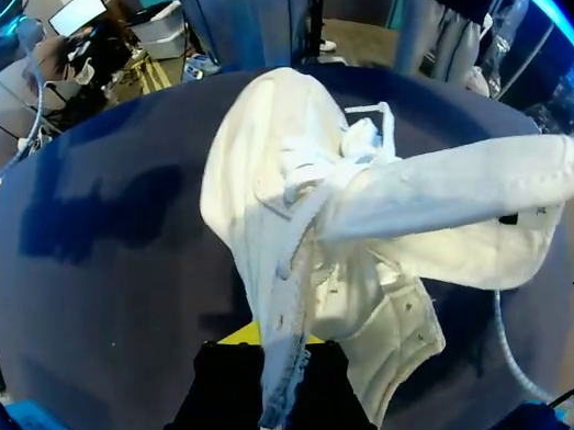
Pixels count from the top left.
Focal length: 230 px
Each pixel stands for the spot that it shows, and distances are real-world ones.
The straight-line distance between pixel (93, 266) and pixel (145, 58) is 224.7 cm.
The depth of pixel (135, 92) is 134.7 cm.
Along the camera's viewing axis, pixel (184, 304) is 22.0 cm out.
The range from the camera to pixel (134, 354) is 20.0 cm.
